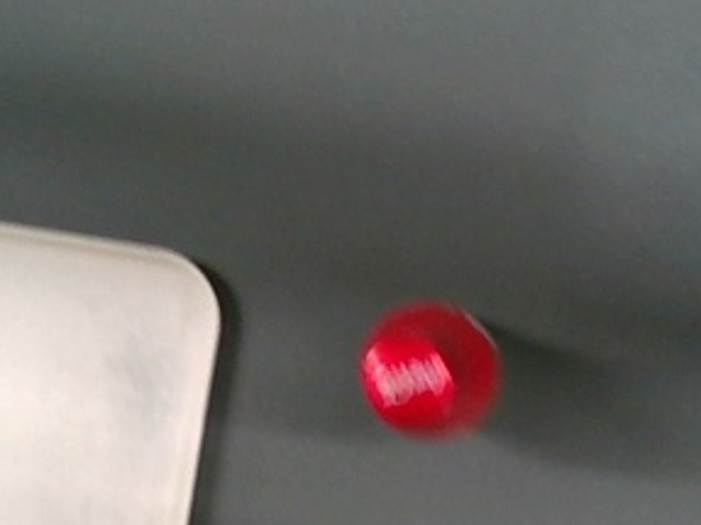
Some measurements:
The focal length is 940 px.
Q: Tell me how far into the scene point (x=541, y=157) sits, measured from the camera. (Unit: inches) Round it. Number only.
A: 18
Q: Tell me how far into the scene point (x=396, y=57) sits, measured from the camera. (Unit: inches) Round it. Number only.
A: 18
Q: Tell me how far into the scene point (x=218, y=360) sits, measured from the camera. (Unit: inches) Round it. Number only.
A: 18
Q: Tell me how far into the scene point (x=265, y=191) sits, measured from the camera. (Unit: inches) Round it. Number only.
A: 18
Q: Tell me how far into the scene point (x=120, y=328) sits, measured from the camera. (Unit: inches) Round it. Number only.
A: 18
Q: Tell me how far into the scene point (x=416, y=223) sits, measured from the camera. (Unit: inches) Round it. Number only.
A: 18
